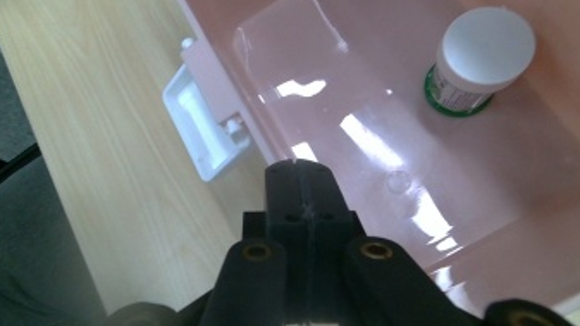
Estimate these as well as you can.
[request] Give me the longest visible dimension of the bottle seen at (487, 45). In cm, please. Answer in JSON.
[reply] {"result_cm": 6.2}
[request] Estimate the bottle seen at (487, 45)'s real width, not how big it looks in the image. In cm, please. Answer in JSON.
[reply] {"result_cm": 3.7}
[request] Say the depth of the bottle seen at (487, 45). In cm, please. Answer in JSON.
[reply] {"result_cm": 17.8}
